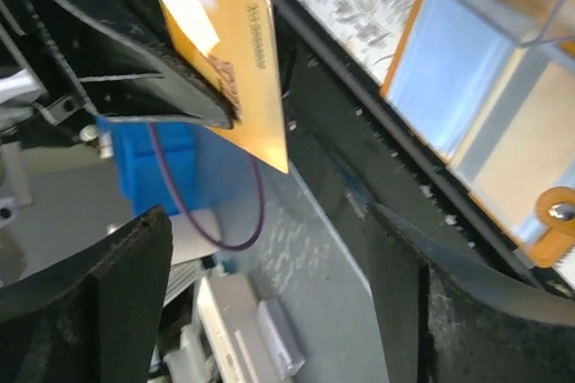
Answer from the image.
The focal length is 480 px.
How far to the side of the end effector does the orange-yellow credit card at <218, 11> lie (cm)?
1.6cm left, more or less.

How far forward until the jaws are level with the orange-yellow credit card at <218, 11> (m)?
About 0.054m along the axis.

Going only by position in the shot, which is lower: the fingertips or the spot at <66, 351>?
The spot at <66, 351> is lower in the shot.

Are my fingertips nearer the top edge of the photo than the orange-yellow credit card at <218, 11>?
No.

